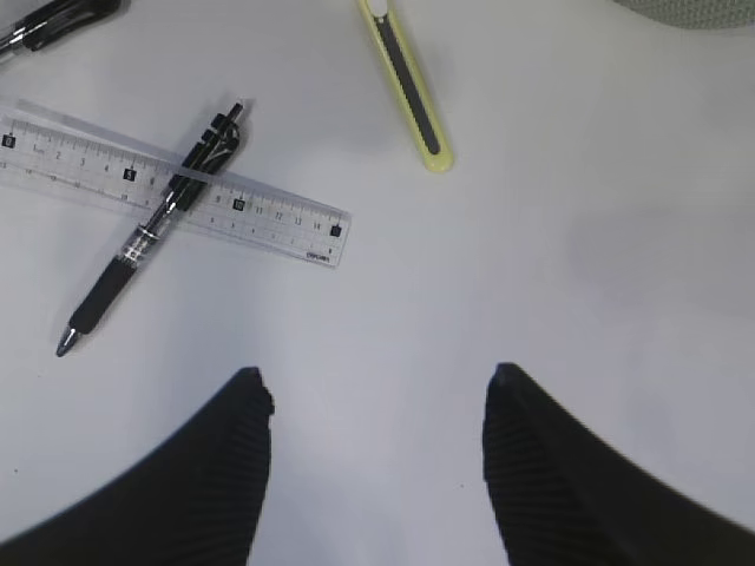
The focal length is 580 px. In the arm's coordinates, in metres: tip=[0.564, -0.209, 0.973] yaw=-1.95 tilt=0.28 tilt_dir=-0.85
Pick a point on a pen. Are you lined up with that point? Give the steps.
Pen: at (214, 152)
Where the gripper would land: (322, 248)
Error right in the image ≈ -0.052 m
Error up in the image ≈ 0.048 m
Image right, in the arm's axes = (cos(yaw), sin(yaw)) = (cos(-1.95), sin(-1.95)) = (-0.370, -0.929)
Image up, in the arm's axes = (-sin(yaw), cos(yaw)) = (0.929, -0.370)
Move = error right × image right + error up × image up = -0.052 × (-0.370, -0.929) + 0.048 × (0.929, -0.370) = (0.064, 0.031) m
New position = tip + move = (0.564, -0.209) + (0.064, 0.031) = (0.628, -0.178) m
Length of the move = √(0.064² + 0.031²) = 0.071 m
Lined up (within 0.02 m)? 0.071 ≥ 0.02, so no
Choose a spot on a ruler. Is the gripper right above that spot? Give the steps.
Ruler: at (53, 162)
Where the gripper would land: (322, 248)
Error right in the image ≈ -0.120 m
Error up in the image ≈ 0.044 m
Image right, in the arm's axes = (cos(yaw), sin(yaw)) = (cos(-1.95), sin(-1.95)) = (-0.370, -0.929)
Image up, in the arm's axes = (-sin(yaw), cos(yaw)) = (0.929, -0.370)
Move = error right × image right + error up × image up = -0.120 × (-0.370, -0.929) + 0.044 × (0.929, -0.370) = (0.085, 0.095) m
New position = tip + move = (0.564, -0.209) + (0.085, 0.095) = (0.649, -0.114) m
Length of the move = √(0.085² + 0.095²) = 0.127 m
Lined up (within 0.02 m)? 0.127 ≥ 0.02, so no
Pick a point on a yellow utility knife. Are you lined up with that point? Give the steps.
Yellow utility knife: at (402, 70)
Where the gripper would land: (322, 248)
Error right in the image ≈ 0.041 m
Error up in the image ≈ 0.089 m
Image right, in the arm's axes = (cos(yaw), sin(yaw)) = (cos(-1.95), sin(-1.95)) = (-0.370, -0.929)
Image up, in the arm's axes = (-sin(yaw), cos(yaw)) = (0.929, -0.370)
Move = error right × image right + error up × image up = 0.041 × (-0.370, -0.929) + 0.089 × (0.929, -0.370) = (0.068, -0.071) m
New position = tip + move = (0.564, -0.209) + (0.068, -0.071) = (0.632, -0.280) m
Length of the move = √(0.068² + (-0.071)²) = 0.098 m
Lined up (within 0.02 m)? 0.098 ≥ 0.02, so no
